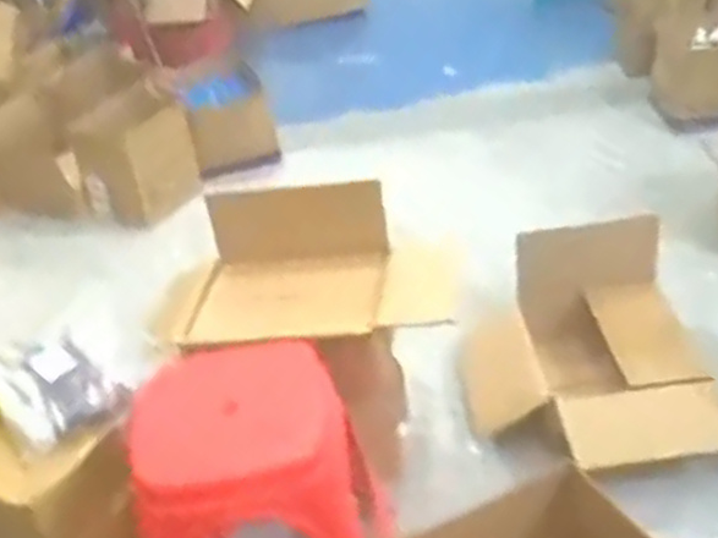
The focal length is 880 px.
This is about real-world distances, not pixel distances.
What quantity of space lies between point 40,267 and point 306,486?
1.305 m

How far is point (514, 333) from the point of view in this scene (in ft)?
5.660

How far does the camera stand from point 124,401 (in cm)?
131.6

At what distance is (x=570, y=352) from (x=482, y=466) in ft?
0.993

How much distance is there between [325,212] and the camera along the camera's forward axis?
1.564 meters

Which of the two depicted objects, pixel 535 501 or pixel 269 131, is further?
pixel 269 131

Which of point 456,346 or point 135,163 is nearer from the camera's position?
point 456,346

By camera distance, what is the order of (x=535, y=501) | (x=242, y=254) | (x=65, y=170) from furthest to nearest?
1. (x=65, y=170)
2. (x=242, y=254)
3. (x=535, y=501)

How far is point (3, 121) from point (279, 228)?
47.44 inches

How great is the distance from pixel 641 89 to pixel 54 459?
2162mm

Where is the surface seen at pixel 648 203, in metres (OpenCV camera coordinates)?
(0.731, -0.164, 2.182)

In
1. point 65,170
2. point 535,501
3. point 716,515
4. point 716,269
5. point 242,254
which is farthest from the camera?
point 65,170

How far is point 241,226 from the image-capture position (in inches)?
64.33

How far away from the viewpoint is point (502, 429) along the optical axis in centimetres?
167.3

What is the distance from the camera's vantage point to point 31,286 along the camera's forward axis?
7.131ft

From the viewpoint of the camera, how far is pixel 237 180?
2.561m

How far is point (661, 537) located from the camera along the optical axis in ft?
4.893

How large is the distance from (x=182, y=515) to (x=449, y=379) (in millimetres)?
740

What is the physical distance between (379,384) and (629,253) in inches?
24.76

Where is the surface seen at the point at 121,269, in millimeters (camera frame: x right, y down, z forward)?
(-549, 2, 2059)

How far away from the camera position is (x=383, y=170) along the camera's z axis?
2.449 meters

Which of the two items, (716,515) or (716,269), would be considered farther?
(716,269)

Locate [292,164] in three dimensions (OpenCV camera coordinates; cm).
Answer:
(-18.9, -30.3, 255.9)
